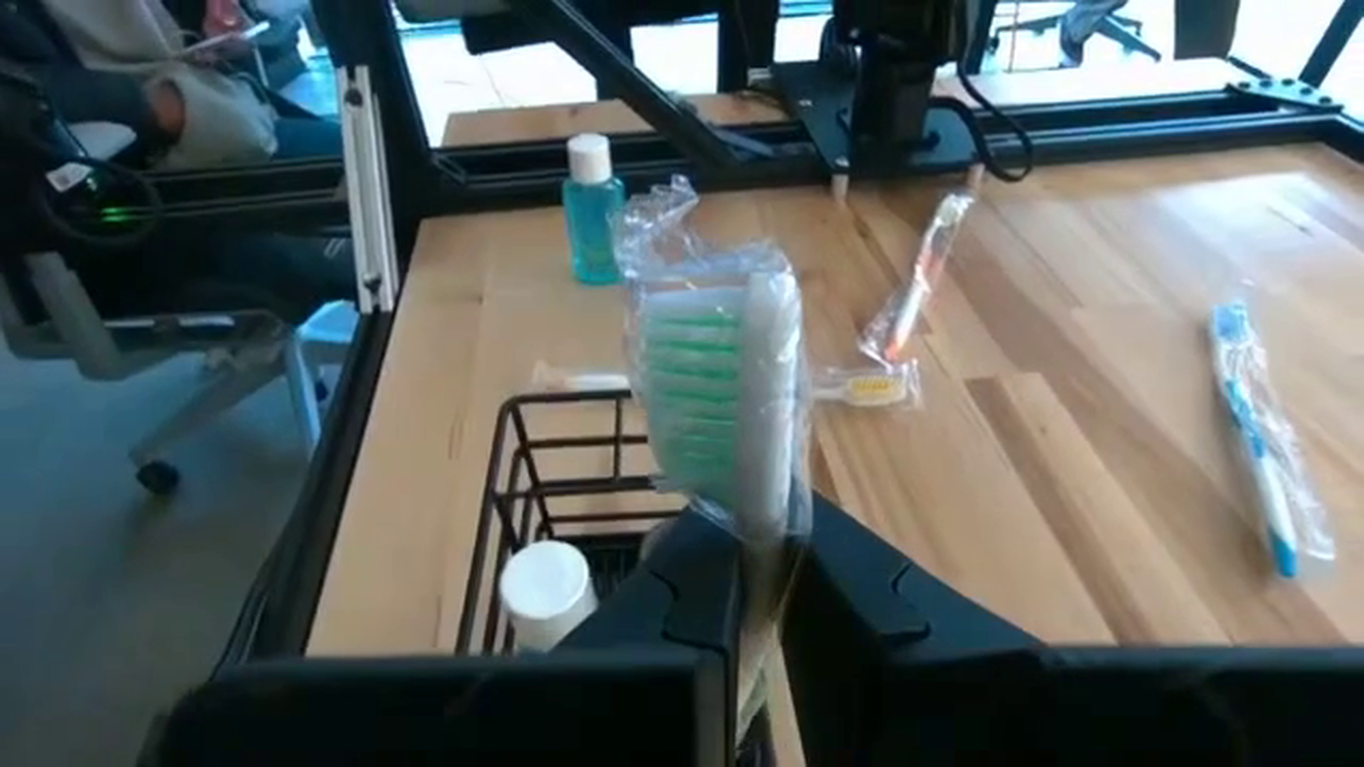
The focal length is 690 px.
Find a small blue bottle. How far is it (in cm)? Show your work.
Position in the image: (595, 203)
Edges: (594, 135), (594, 284)
Apparent size = 284 − 135 = 149 px
Actual size ≈ 9.3 cm
Depth = focal length × actual size ÷ apparent size = 690 × 9.3 ÷ 149 = 43.1 cm
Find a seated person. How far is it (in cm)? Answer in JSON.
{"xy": [128, 107], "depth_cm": 91.5}
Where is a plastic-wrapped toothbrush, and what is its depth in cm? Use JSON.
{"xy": [715, 395], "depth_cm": 8.5}
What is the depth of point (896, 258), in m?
0.456
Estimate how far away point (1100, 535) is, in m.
0.301
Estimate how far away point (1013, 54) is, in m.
2.823
